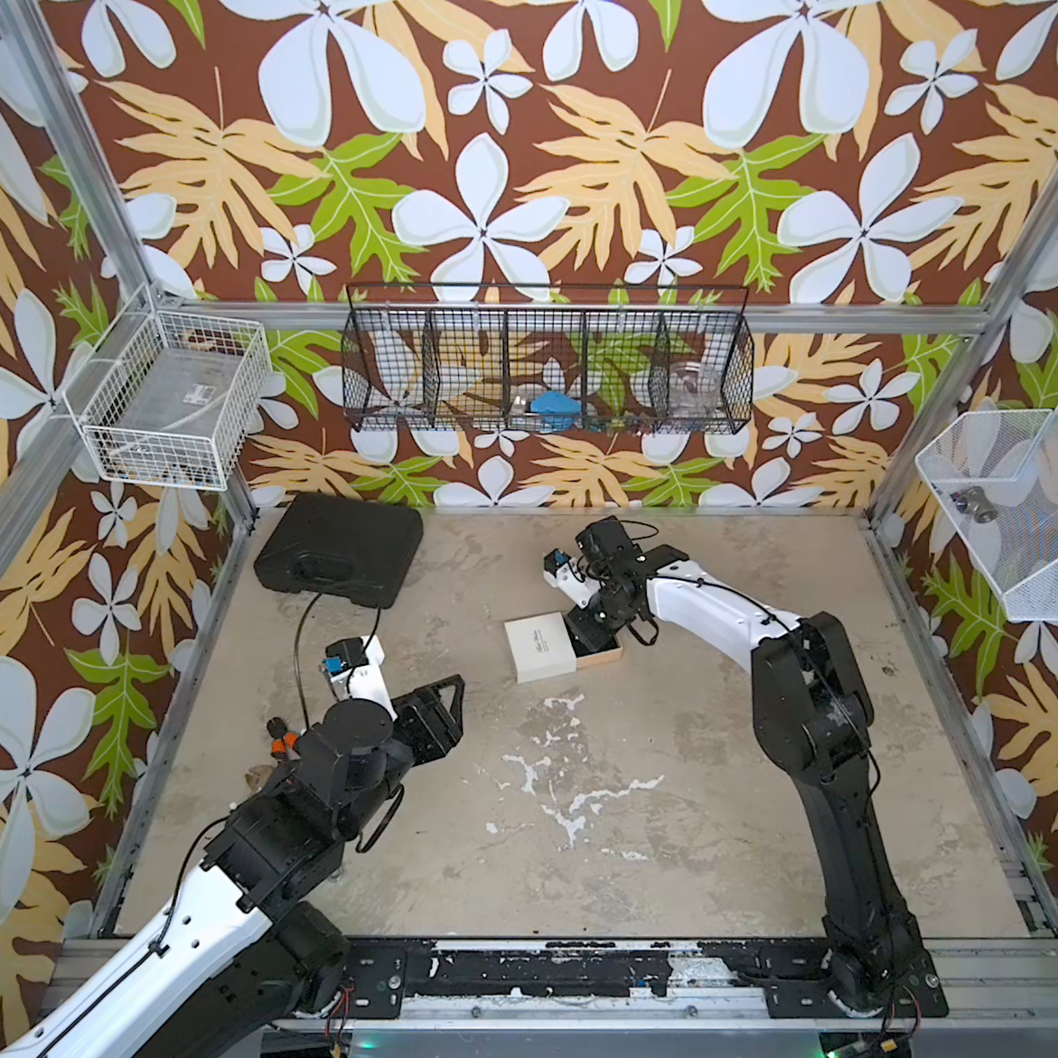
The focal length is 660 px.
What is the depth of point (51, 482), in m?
0.712
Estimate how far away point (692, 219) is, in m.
0.856
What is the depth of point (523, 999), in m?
0.749
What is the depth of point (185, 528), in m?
1.073
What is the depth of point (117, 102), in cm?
76.4
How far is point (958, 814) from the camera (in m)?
0.888
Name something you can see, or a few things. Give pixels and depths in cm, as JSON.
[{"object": "white sleeve jewelry box", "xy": [540, 645], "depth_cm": 100.7}, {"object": "black lined tan drawer", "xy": [609, 650], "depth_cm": 100.8}, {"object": "orange handled pliers", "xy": [280, 739], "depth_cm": 93.3}, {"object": "black wire basket", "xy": [465, 356], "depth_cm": 99.6}, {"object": "black base mounting rail", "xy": [793, 979], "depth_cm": 75.7}, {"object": "small metal object in basket", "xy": [973, 500], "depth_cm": 86.9}]
